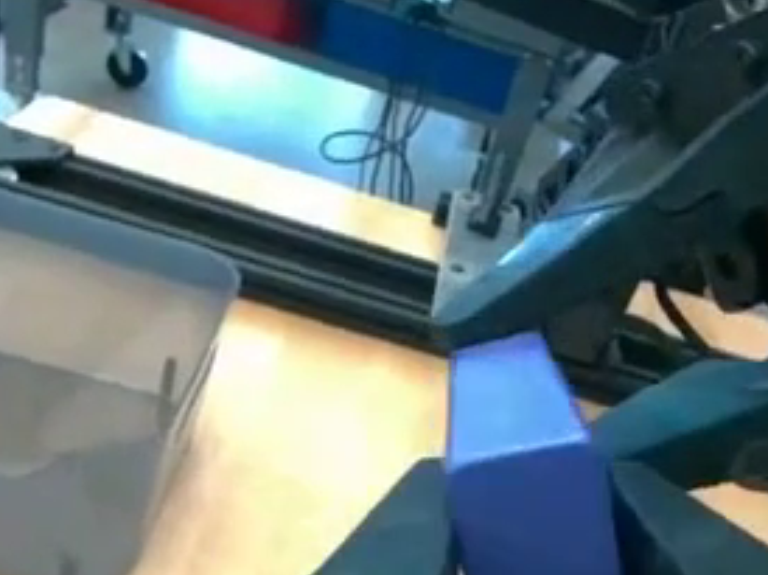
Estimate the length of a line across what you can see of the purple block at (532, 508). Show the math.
Physical span ≈ 1.5 cm
Endpoints: (452, 522), (609, 496)
Span in pixels = √((609 − 452)² + (522 − 496)²) = 159 px
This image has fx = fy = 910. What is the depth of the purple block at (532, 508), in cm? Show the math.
Depth = focal length × physical span ÷ span in pixels = 910 × 1.5 ÷ 159 = 8.6 cm
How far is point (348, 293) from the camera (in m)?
0.52
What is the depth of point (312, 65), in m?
2.17
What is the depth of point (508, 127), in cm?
213.6
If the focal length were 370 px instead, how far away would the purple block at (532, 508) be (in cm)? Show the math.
Depth = focal length × physical span ÷ span in pixels = 370 × 1.5 ÷ 159 = 3.5 cm
